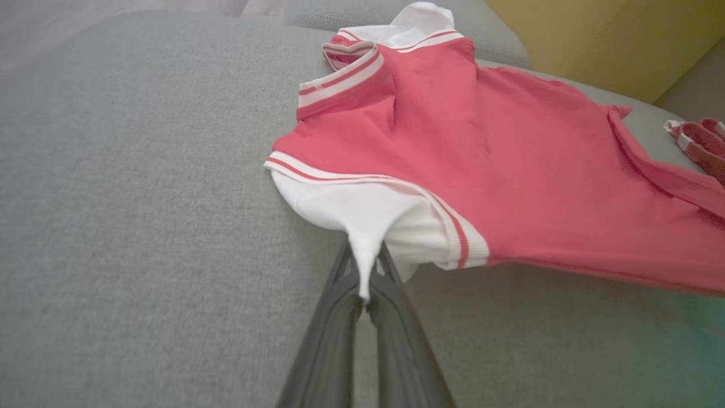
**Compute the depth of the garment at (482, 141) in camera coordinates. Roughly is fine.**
~24 cm.

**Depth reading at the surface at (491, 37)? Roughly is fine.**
~60 cm.

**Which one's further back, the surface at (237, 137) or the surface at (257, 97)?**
The surface at (257, 97).

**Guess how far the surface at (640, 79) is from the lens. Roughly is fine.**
~59 cm.

